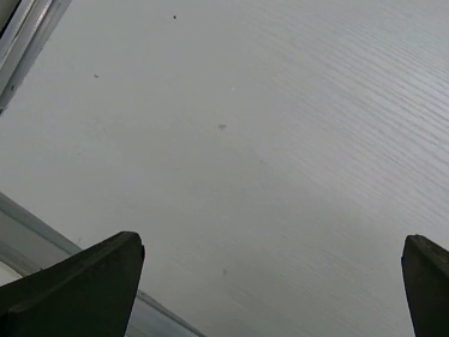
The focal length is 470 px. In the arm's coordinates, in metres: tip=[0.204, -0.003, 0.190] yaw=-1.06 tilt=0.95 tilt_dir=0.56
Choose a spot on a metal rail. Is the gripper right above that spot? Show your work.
Metal rail: at (21, 43)
Going straight down, the gripper lands at: (298, 231)
Gap right in the image ≈ -0.237 m
Gap up in the image ≈ 0.157 m
Image right, in the arm's axes = (cos(yaw), sin(yaw)) = (cos(-1.06), sin(-1.06)) = (0.489, -0.872)
Image up, in the arm's axes = (-sin(yaw), cos(yaw)) = (0.872, 0.489)
Move = gap right × image right + gap up × image up = -0.237 × (0.489, -0.872) + 0.157 × (0.872, 0.489) = (0.021, 0.283) m
Goal = tip + move = (0.204, -0.003) + (0.021, 0.283) = (0.225, 0.280) m
Distance to move = √(0.021² + 0.283²) = 0.284 m
Lined up (within 0.02 m)? 0.284 ≥ 0.02, so no
